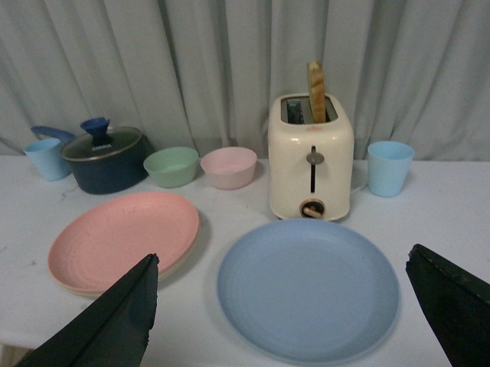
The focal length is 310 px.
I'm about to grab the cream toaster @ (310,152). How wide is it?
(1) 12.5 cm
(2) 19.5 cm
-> 1
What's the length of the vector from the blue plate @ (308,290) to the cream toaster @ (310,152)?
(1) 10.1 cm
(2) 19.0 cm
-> 2
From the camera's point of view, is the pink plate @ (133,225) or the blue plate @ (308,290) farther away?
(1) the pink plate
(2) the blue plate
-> 1
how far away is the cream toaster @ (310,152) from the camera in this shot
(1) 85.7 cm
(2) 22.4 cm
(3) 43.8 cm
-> 3
